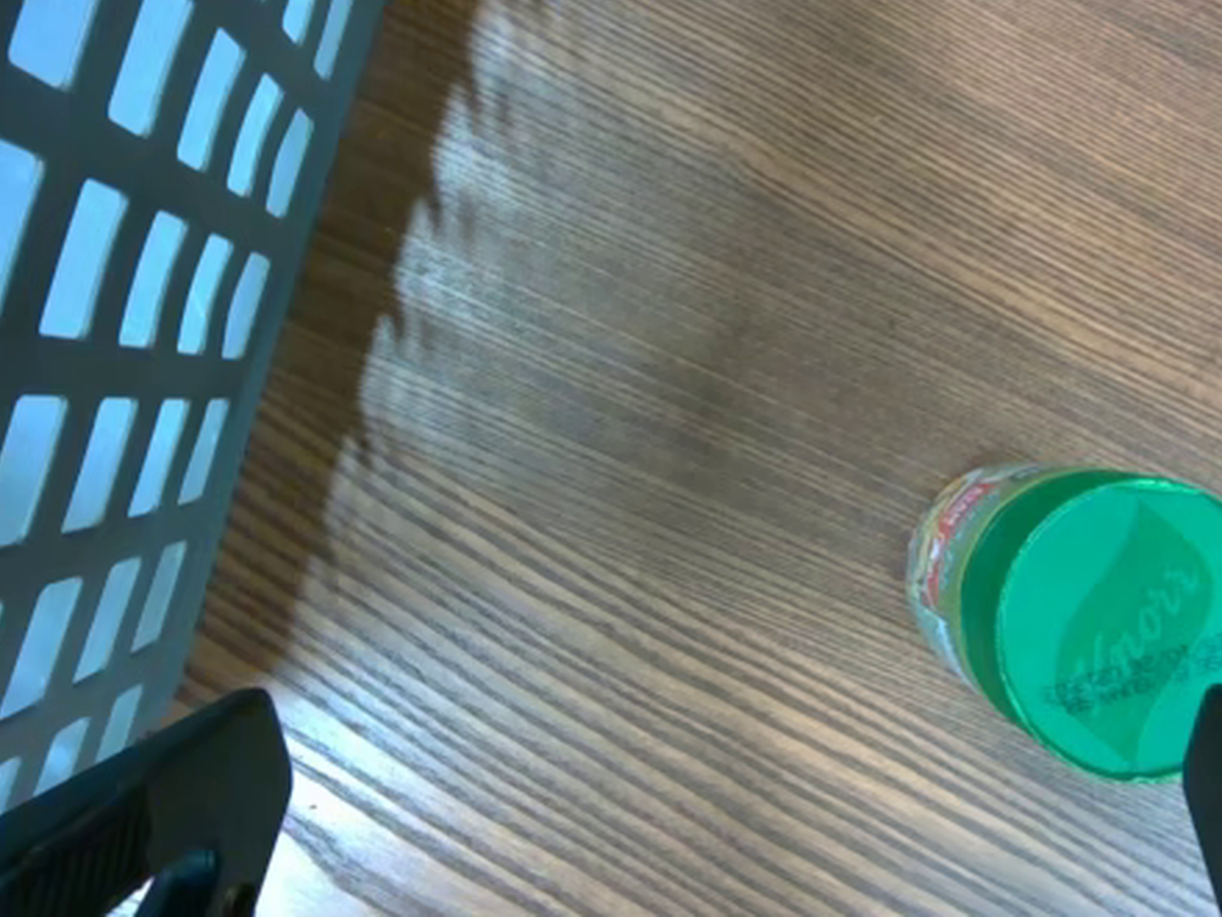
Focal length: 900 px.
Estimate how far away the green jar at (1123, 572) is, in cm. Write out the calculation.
Physical size ~ 6.2 cm
Opposite edges: (1017, 721), (1186, 486)
Apparent size = sqrt((1186 - 1017)**2 + (721 - 486)**2) = 289 px
Distance = focal length * physical size / apparent size = 900 * 6.2 / 289 = 19.3 cm
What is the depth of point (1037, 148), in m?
0.280
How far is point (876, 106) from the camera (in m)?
0.278
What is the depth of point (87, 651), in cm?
18.8
